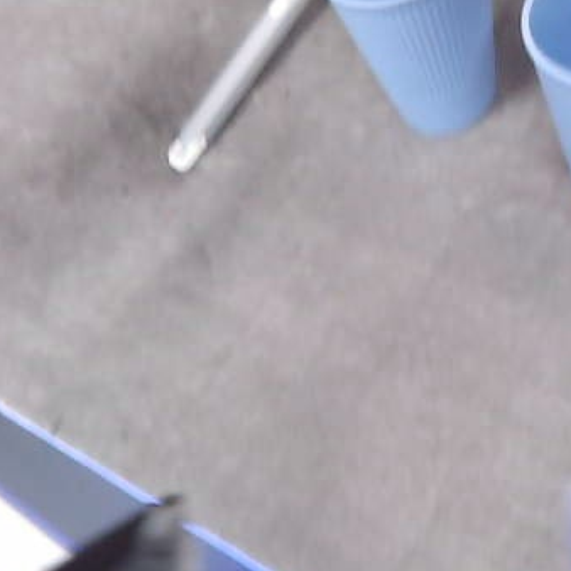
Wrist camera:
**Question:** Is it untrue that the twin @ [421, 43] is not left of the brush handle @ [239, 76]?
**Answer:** no

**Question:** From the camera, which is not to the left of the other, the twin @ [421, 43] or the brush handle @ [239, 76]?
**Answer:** the twin

